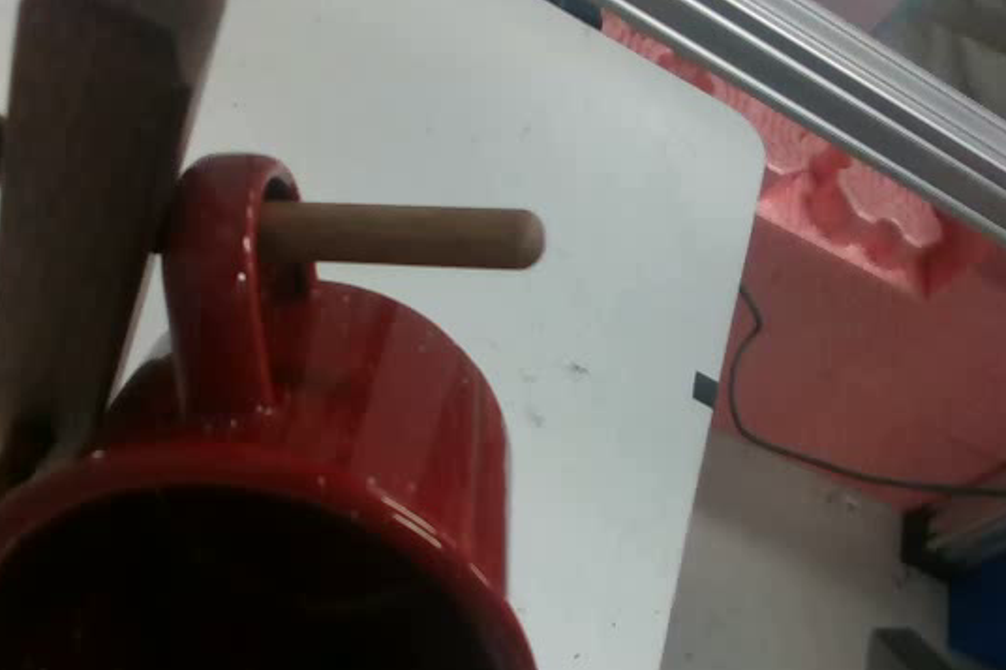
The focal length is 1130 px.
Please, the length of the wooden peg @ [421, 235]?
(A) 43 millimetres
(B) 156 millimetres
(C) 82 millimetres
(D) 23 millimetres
A
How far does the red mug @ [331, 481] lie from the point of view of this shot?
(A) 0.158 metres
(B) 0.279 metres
A
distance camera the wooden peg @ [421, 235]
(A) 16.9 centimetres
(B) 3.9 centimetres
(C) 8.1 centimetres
A
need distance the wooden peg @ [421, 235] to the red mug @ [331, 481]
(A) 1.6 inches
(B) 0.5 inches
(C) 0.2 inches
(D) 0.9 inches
A
